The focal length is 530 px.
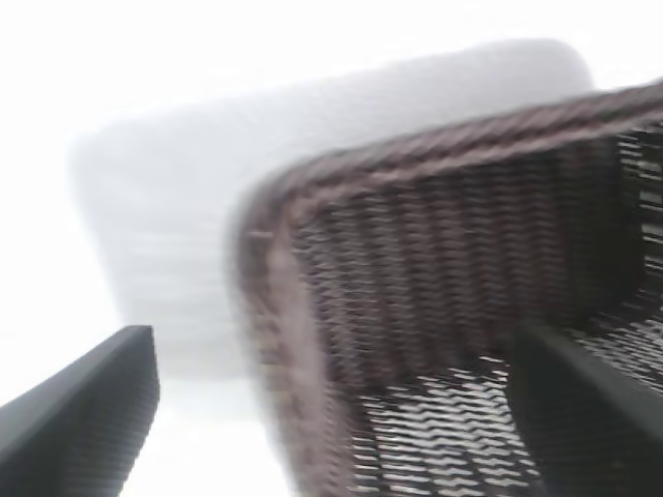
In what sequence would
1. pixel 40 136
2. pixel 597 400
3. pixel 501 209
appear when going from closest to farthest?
1. pixel 597 400
2. pixel 40 136
3. pixel 501 209

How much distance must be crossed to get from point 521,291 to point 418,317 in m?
0.068

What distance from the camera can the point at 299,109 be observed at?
29.5 centimetres

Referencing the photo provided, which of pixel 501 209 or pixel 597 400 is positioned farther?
pixel 501 209

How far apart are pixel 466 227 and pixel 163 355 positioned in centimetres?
19.1

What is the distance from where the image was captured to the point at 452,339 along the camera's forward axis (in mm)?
332

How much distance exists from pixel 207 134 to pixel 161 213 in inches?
1.95

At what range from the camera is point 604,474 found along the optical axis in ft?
0.287

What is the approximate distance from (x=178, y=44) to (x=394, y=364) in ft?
0.714

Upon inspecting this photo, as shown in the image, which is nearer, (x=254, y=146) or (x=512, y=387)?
(x=512, y=387)

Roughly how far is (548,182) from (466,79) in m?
0.079

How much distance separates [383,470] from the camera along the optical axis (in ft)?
0.906

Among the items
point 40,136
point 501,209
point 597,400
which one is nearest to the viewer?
point 597,400

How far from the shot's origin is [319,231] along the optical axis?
0.988 ft

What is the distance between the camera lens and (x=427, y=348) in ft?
1.082

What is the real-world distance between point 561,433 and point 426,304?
223mm

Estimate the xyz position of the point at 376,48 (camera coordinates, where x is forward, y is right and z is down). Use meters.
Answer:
(0.296, 0.021, -0.103)

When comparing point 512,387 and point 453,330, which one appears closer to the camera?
point 512,387

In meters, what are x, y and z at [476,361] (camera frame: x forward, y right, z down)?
(0.338, 0.087, 0.080)

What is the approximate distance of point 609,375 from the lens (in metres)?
0.096

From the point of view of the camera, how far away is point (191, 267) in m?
0.298

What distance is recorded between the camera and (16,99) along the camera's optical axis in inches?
10.30

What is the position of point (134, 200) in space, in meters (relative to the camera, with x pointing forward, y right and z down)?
(0.284, -0.108, -0.018)
